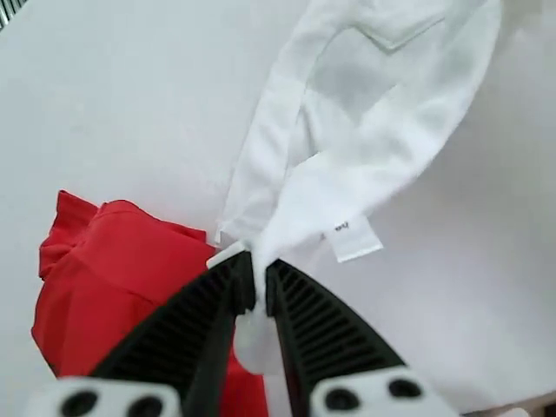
**Question:** Report the depth value at the red shirt located at x=114, y=278. Measure in centimetres. Tell me briefly.
**Answer:** About 27.8 centimetres.

**Question:** What's the difference between how far the point at x=470, y=109 is and how far the point at x=262, y=276 is from the camera in centimetres? Tell me briefly.
**Answer:** by 11.0 centimetres

**Question:** Which is more close to camera, the point at x=420, y=194 or the point at x=205, y=302? Tell me briefly.
**Answer:** the point at x=205, y=302

**Question:** What is the direct line distance between the red shirt located at x=114, y=278 and the point at x=420, y=194 in centimetres? Tell me briefly.
**Answer:** Straight line: 21.7 centimetres.

**Question:** What's the range from the camera to the point at x=81, y=180 in centimetres? Tell me briefly.
**Answer:** Close to 37.7 centimetres.

**Question:** Less than 50 centimetres between the lens and the point at x=485, y=364? (yes/no)
**Answer:** yes

**Question:** Estimate how far from the lens the point at x=164, y=234 is. Measure in centimetres. Tell me briefly.
**Answer:** About 30.1 centimetres from the camera.

